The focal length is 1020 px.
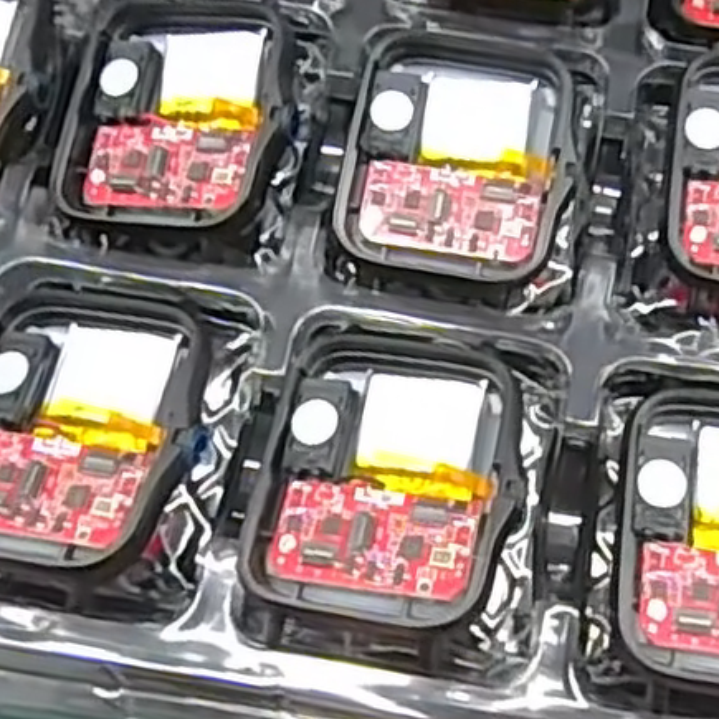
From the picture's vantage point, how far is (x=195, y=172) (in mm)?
175

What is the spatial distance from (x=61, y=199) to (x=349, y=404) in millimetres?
62

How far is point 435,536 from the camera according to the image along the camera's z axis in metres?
0.150

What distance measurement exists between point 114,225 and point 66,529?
2.12 inches

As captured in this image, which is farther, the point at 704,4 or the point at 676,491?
the point at 704,4

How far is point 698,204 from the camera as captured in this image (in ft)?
0.539

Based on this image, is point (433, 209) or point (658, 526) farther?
point (433, 209)

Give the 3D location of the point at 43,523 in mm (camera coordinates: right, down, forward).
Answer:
(-45, 23, 158)

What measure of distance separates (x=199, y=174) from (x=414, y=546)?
0.072m

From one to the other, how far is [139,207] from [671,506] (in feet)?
0.332

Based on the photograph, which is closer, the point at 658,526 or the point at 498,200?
the point at 658,526

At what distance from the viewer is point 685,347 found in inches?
6.59

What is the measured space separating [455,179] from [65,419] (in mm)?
73

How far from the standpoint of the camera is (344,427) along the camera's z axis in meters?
0.162

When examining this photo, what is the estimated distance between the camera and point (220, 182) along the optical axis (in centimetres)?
17.4

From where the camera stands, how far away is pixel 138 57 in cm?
18.5

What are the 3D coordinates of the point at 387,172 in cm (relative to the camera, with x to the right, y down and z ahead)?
(0.5, -3.2, 17.4)

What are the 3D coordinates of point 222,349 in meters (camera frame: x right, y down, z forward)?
(-0.023, -0.002, 0.176)

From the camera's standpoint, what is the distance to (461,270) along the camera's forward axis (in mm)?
171

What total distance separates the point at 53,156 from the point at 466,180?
0.071m

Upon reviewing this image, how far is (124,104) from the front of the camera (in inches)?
7.19
